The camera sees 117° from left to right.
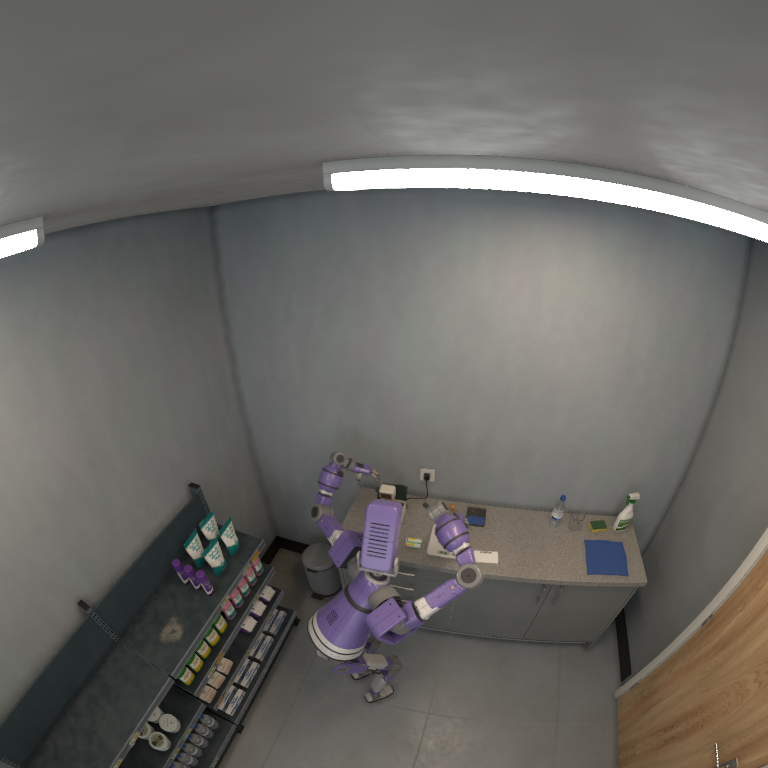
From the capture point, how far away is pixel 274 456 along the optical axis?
239.8cm

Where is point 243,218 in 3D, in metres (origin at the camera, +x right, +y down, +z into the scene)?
(-0.727, -0.856, 1.731)

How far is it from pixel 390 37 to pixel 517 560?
6.601ft

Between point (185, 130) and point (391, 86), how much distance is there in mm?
232

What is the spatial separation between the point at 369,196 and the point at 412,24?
5.008ft

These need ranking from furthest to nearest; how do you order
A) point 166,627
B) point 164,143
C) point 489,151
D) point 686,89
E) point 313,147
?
1. point 166,627
2. point 489,151
3. point 313,147
4. point 164,143
5. point 686,89

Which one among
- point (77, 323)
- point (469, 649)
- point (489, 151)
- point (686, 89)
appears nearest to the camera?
point (686, 89)

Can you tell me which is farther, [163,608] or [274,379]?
[274,379]

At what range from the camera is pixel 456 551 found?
1260 millimetres

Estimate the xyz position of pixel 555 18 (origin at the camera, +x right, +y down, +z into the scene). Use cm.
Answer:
(9.0, -19.3, 11.6)

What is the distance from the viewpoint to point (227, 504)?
2.183 meters

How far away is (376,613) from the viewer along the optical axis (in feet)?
3.859

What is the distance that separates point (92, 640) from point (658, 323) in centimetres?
290.3

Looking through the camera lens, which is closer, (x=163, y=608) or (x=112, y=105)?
(x=112, y=105)

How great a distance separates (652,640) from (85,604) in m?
2.920

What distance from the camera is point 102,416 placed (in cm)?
126.7

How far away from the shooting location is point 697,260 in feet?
3.976

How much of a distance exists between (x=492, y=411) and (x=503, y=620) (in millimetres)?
1279

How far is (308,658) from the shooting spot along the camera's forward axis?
1987mm

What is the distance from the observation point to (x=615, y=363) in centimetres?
153.9

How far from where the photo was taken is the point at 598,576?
1.522 metres

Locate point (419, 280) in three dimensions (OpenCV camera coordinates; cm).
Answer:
(15.9, -46.5, 164.7)

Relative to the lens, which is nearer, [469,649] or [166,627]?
[166,627]
